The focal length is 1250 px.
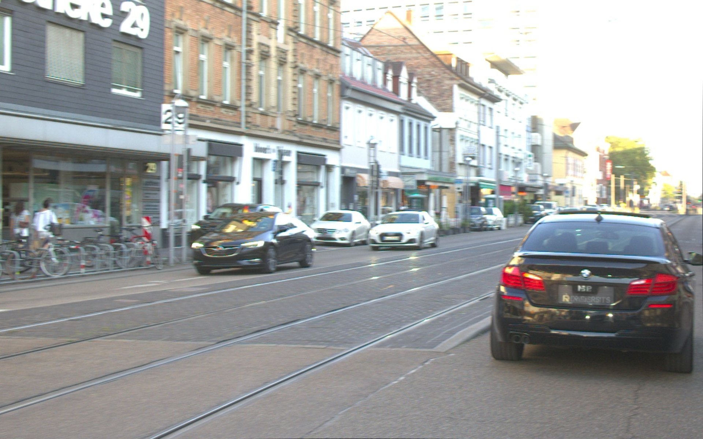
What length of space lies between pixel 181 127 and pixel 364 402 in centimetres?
3098

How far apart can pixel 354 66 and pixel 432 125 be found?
15391 mm

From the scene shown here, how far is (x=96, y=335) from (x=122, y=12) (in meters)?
24.8

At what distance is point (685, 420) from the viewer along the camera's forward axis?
9.39 metres

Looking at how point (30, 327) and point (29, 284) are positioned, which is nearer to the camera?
point (30, 327)

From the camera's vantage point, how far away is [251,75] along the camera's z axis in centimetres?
4866

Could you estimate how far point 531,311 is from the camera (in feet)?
35.6

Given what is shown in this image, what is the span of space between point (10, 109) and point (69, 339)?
16307 millimetres

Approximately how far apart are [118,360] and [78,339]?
201 cm

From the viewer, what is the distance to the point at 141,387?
10.2 m

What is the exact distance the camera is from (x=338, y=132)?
196 feet

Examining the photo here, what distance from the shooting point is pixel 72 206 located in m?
35.8

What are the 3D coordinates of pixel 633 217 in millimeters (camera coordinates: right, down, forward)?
(2829, 28, 12455)

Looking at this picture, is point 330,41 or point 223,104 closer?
point 223,104

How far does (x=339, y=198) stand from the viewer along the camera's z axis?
61.5 m

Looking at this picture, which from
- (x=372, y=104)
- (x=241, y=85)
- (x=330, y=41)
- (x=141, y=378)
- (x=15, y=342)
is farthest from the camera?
(x=372, y=104)

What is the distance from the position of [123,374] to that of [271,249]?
1790 cm

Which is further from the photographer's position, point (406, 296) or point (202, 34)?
point (202, 34)

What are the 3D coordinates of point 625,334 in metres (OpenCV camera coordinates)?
(2.33, 1.00, 10.57)

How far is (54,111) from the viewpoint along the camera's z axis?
1336 inches

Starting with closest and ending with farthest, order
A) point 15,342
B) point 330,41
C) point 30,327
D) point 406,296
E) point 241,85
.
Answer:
1. point 15,342
2. point 30,327
3. point 406,296
4. point 241,85
5. point 330,41

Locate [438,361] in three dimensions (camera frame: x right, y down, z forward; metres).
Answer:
(0.87, 1.41, 12.09)

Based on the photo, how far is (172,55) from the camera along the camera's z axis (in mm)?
41412
